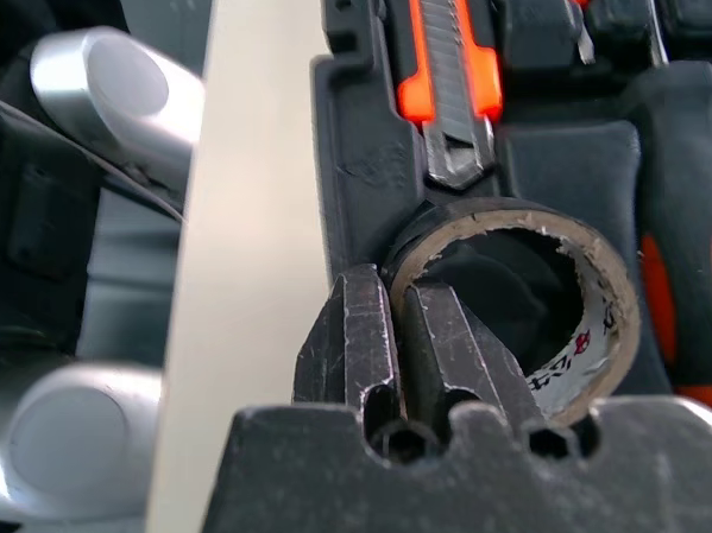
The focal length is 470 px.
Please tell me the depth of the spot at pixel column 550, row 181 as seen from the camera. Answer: Maybe 12.1 cm.
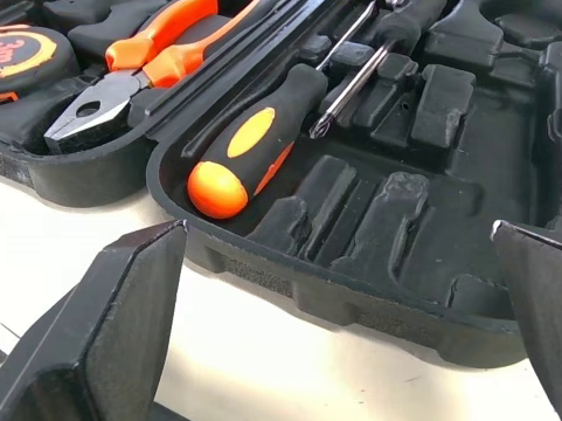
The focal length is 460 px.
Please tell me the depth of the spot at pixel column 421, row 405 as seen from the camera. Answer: Maybe 12.3 cm.
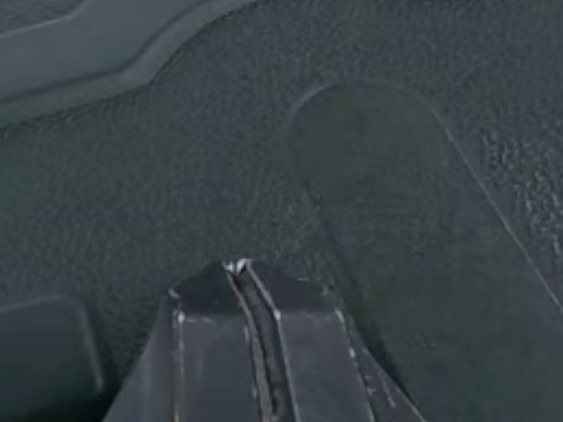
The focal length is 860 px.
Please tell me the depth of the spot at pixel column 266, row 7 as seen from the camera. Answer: Maybe 13.7 cm.
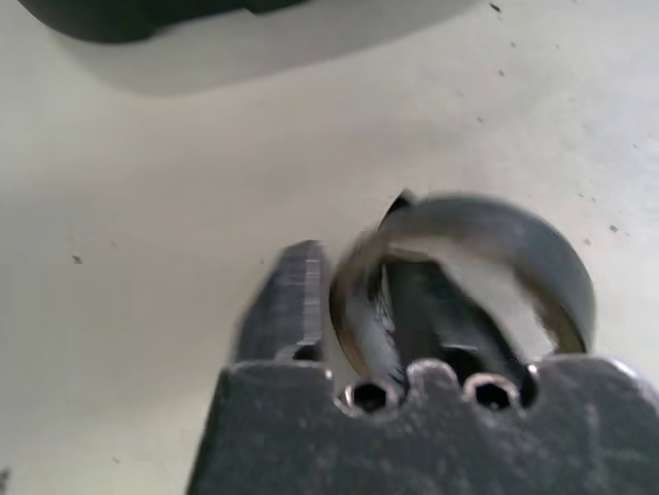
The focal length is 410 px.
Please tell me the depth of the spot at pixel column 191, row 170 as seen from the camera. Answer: Maybe 11.2 cm.
